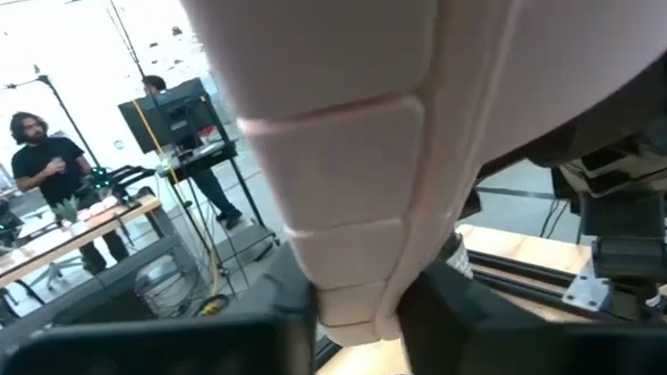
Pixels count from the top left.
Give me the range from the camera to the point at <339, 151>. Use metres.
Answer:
0.06 m.
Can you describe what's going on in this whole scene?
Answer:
A pale pinkish object with grooved segments fills much of the view close to the camera, above the dark, blurry gripper fingers. Behind it is a bright workspace with wooden tabletops, cables and equipment. Two people are standing on the left, one of them near a monitor on a stand.
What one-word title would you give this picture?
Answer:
Workshop
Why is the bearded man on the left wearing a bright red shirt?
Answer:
His shirt is actually black, not bright red.
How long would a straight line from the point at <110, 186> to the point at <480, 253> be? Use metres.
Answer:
2.79 m.
